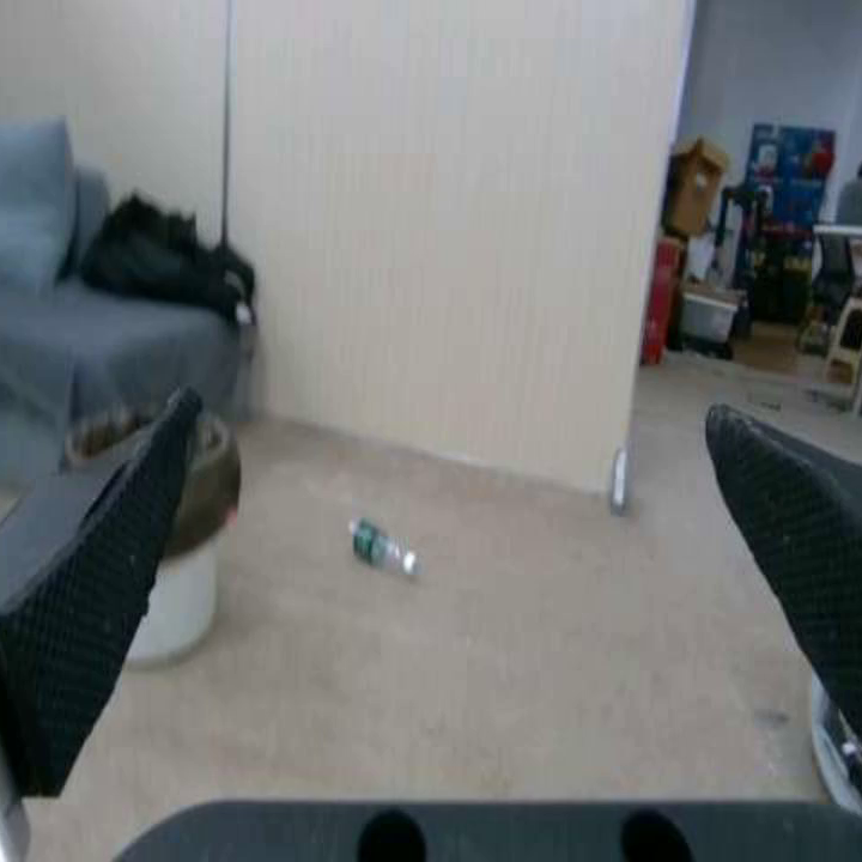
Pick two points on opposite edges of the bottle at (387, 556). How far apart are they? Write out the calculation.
Real size ≈ 16.0 cm
Edges: (349, 529), (414, 575)
Size in pixels = sqrt((414 - 349)^2 + (575 - 529)^2) = 80 px
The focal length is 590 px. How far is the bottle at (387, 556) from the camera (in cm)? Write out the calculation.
Depth = focal length * real size / size in pixels = 590 * 16.0 / 80 = 118.0 cm
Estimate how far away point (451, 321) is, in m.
1.80
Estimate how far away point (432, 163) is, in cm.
173.0
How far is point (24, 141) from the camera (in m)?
1.73
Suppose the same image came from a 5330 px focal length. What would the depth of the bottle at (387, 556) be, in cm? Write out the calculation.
Depth = focal length * real size / size in pixels = 5330 * 16.0 / 80 = 1066.0 cm
